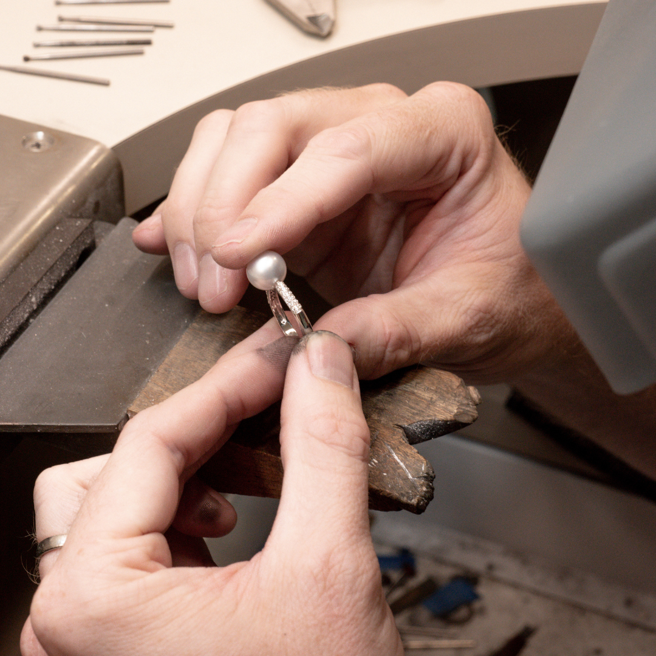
Input: With the ring setting at (276, 290) as zero, what's the depth of the small metal rod at (83, 54), in inches?
Output: 4.1 inches
Input: Of the two, the surface at (78, 13) and the worn wooden block, which is closest to the camera?
Output: the worn wooden block
Input: Give the depth of the surface at (299, 19) relative to the camera. Give it in inches.
Output: 13.3 inches
Input: How far is the surface at (624, 268) from me, looking through this camera, in inches?
Output: 7.4 inches
Input: What's the camera's distance to the surface at (588, 176), in inches?
Output: 7.2 inches
Input: Determine the distance from the worn wooden block at (383, 412) to the ring setting at (276, 290). Give it in inches.
Output: 1.6 inches
